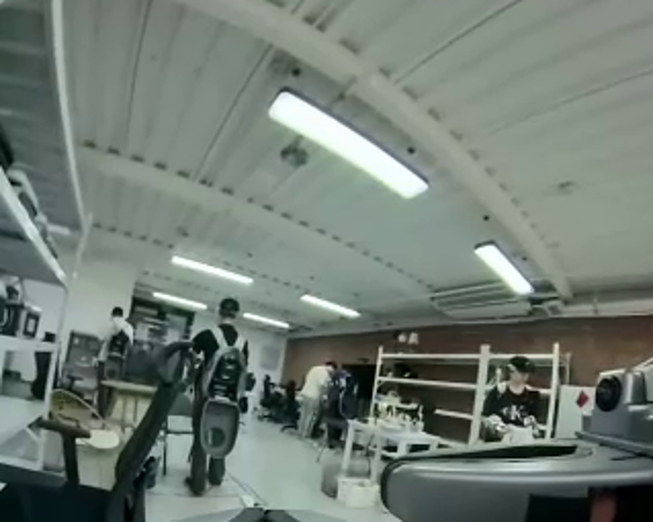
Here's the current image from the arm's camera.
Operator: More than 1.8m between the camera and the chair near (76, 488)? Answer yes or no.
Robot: No
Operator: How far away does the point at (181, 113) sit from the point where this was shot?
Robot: About 2.3m.
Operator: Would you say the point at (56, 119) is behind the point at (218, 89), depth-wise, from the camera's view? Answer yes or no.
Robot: No
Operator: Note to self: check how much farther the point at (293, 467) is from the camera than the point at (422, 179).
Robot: It's 0.8m farther away.
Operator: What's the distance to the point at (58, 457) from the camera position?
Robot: I'd estimate 1.6m.
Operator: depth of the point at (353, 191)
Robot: About 3.1m from the camera.
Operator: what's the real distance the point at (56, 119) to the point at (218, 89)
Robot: Around 1.4m.
